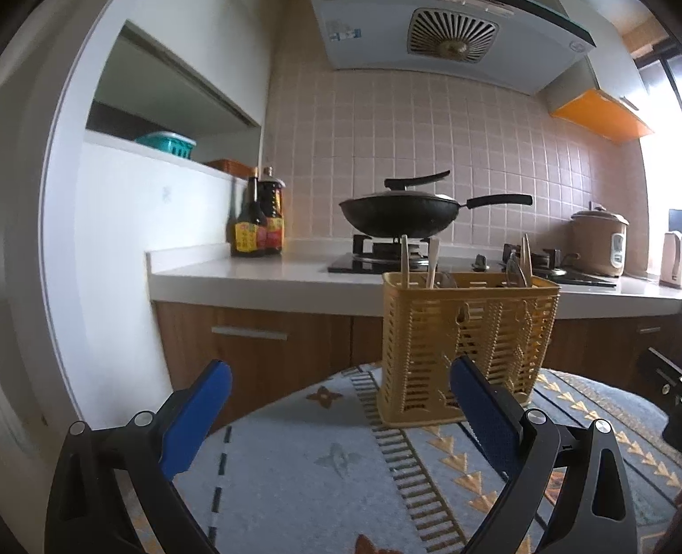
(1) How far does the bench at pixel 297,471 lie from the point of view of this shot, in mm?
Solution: About 186 millimetres.
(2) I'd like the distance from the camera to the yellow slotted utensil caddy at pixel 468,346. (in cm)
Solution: It's 22.2 centimetres away.
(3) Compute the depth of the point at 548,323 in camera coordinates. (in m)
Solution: I'd say 0.219 metres.
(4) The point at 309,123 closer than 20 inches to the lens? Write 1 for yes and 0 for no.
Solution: 0
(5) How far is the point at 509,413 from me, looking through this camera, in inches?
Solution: The point at 509,413 sits about 2.6 inches away.
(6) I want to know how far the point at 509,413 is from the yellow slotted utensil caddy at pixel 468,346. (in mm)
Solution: Just about 169 millimetres.
